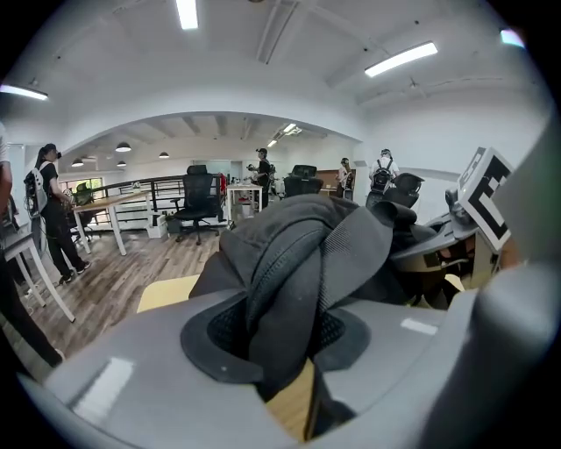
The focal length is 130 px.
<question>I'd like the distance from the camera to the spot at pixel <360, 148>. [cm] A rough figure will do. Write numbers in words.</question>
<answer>Three hundred nine centimetres.</answer>
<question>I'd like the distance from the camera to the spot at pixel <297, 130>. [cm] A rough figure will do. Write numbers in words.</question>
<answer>Four hundred twenty-six centimetres.</answer>
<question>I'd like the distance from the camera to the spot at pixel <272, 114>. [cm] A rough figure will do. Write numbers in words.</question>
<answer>Two hundred thirteen centimetres.</answer>
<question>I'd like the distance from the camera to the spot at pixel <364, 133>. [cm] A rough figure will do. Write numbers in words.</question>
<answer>Two hundred eighty-four centimetres.</answer>
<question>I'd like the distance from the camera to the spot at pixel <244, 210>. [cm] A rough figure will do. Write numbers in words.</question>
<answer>Three hundred thirty-seven centimetres.</answer>
